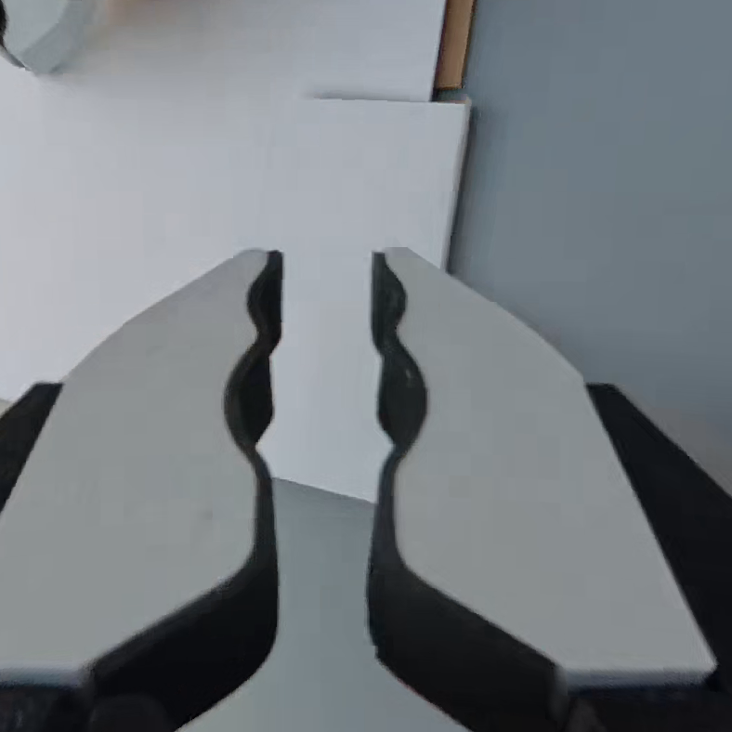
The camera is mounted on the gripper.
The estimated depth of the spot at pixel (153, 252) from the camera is 22.6cm.
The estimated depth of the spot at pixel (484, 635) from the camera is 7.2cm.
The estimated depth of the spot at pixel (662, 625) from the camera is 6.9cm.
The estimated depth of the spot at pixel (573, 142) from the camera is 17.4cm.
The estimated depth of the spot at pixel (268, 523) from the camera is 7.9cm.
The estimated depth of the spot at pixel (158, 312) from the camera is 10.9cm.
